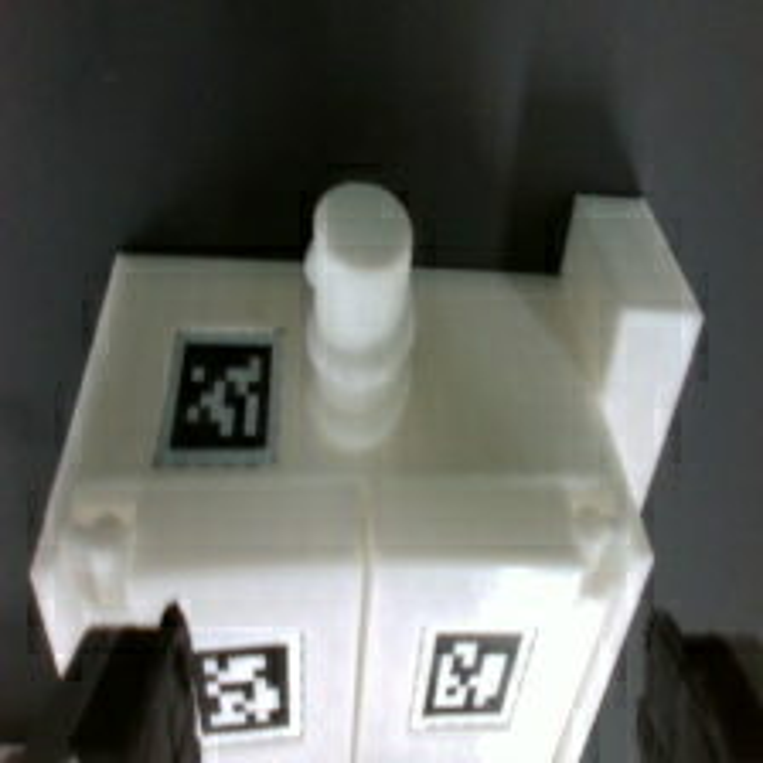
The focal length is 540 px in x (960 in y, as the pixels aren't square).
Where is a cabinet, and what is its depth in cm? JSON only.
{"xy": [478, 427], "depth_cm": 12.4}
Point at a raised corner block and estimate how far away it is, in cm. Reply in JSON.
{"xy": [625, 257], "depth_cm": 13.5}
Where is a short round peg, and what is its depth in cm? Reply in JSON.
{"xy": [359, 281], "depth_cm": 10.3}
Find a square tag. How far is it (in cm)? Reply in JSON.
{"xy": [223, 386], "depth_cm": 12.1}
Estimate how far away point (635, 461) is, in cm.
14.3
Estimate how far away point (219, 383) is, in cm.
12.1
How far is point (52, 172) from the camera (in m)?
0.130
